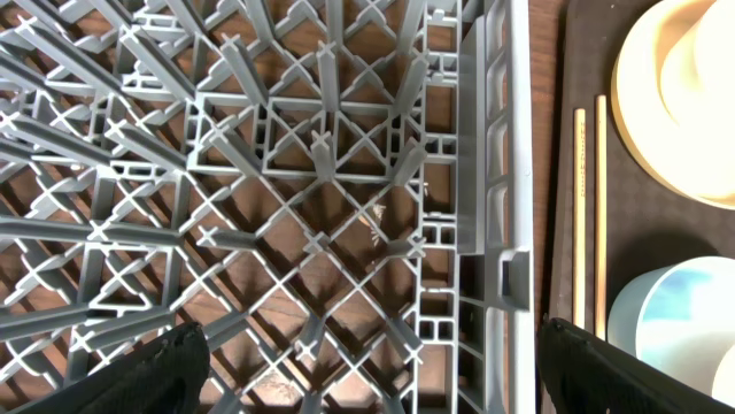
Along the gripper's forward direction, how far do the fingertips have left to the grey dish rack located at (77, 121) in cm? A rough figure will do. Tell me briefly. 20 cm or so.
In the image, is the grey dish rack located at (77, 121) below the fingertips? No.
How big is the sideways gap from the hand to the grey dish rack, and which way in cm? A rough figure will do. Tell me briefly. 21 cm to the left, approximately.
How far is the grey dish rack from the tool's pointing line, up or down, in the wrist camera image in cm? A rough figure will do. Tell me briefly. Around 1 cm up, I think.
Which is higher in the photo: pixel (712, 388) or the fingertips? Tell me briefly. The fingertips are higher in the photo.
